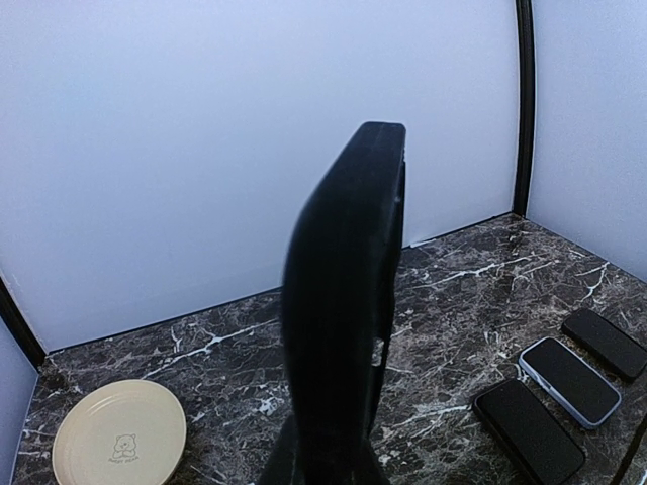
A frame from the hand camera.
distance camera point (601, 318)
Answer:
roughly 40.7 cm
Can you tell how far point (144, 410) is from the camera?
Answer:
roughly 38.8 cm
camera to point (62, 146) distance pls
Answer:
roughly 42.7 cm
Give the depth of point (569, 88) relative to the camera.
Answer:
roughly 58.5 cm
